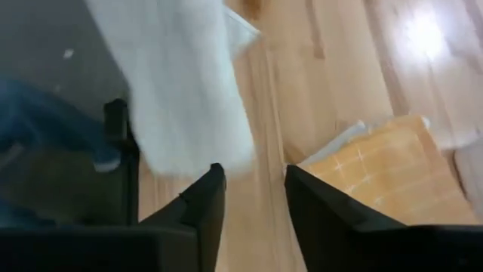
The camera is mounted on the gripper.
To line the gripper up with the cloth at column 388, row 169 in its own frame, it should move 7.2 in to the right and 3.8 in down.
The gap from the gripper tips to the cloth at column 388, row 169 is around 11.0 in.
